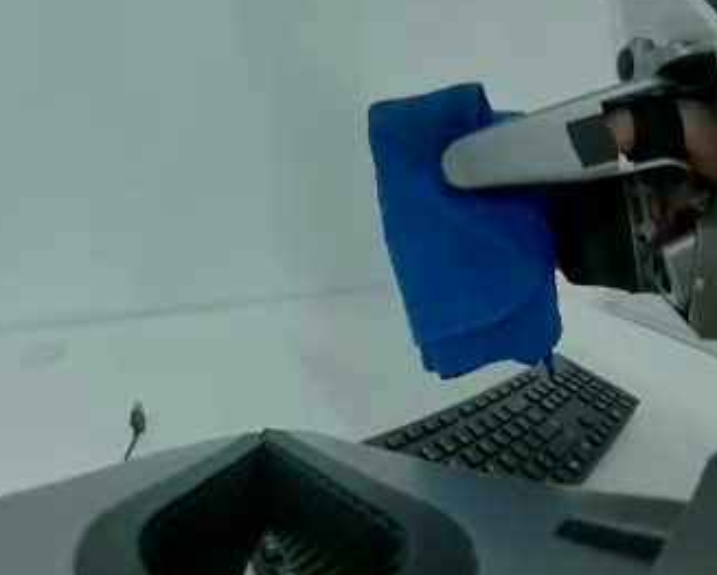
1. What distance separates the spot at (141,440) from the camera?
21.8 centimeters
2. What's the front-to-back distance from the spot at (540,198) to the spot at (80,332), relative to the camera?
18.9 centimeters
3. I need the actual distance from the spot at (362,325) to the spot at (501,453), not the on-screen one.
26.7 centimeters
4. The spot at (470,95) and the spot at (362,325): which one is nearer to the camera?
The spot at (470,95)
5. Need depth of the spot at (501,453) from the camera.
25.6 centimeters
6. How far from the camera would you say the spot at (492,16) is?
65.6 centimeters
